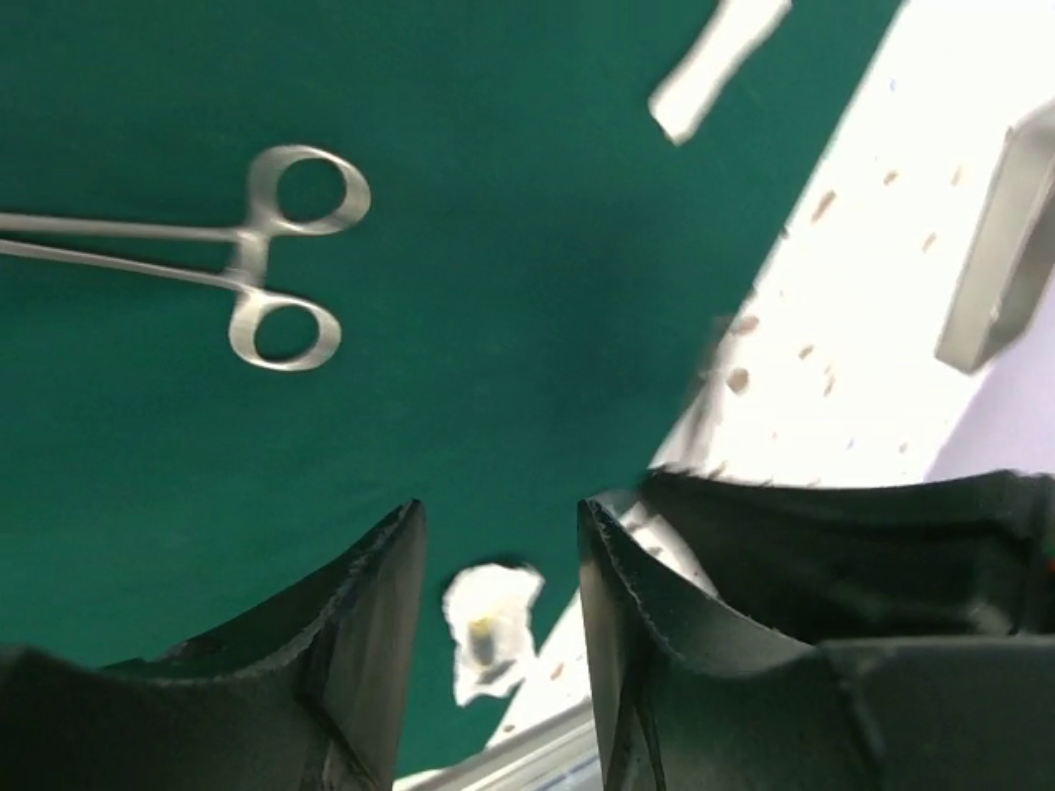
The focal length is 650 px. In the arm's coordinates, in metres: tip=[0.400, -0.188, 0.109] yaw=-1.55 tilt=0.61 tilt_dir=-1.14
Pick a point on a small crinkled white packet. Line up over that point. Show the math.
Small crinkled white packet: at (488, 600)
Where the gripper would land: (358, 340)
Offset right in the picture ≈ 0.042 m
Offset up in the picture ≈ -0.161 m
Picture right, in the arm's axes = (cos(yaw), sin(yaw)) = (cos(-1.55), sin(-1.55)) = (0.021, -1.000)
Picture up, in the arm's axes = (-sin(yaw), cos(yaw)) = (1.000, 0.021)
Move = offset right · picture right + offset up · picture up = 0.042 · (0.021, -1.000) + (-0.161) · (1.000, 0.021) = (-0.160, -0.045) m
New position = tip + move = (0.400, -0.188) + (-0.160, -0.045) = (0.240, -0.233) m
Distance to move = √((-0.160)² + (-0.045)²) = 0.166 m
Lined up to begin with (within 0.02 m)? 0.166 ≥ 0.02, so no
